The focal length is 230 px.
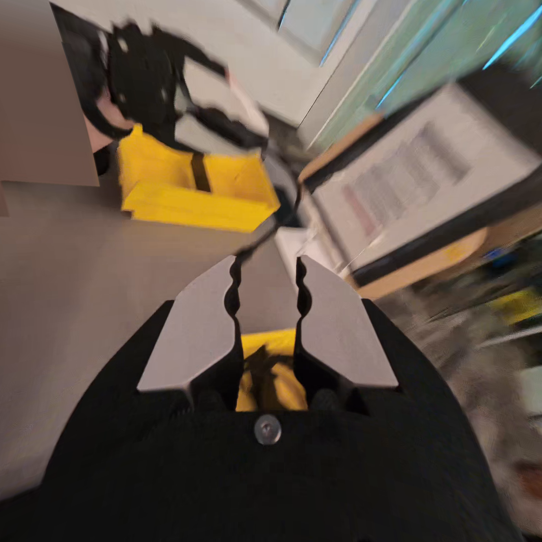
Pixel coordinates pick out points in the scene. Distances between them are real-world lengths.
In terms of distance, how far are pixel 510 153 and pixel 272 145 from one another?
75.3 cm

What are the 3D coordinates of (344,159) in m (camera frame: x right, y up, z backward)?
(0.161, 0.245, -0.497)

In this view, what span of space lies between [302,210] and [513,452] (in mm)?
3191

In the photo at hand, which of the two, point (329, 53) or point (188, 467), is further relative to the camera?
point (329, 53)

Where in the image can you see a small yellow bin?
(187, 187)

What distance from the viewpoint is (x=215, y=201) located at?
43.4 centimetres

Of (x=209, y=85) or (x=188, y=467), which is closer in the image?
(x=188, y=467)

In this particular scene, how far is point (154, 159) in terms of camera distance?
20.68 inches

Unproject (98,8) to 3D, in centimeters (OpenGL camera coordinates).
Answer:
(-139.6, 212.5, -184.2)

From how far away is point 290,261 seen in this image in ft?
1.964

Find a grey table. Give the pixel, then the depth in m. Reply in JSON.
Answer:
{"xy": [88, 264], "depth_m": 0.346}

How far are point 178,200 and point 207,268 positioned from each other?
0.137 metres

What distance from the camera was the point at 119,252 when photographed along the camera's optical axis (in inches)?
14.95

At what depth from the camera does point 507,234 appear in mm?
2201

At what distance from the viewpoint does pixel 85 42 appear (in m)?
0.144

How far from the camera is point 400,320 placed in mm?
2229

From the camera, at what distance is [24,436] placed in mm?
233

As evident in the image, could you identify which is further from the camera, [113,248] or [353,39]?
[353,39]

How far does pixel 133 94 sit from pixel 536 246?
6.184 m
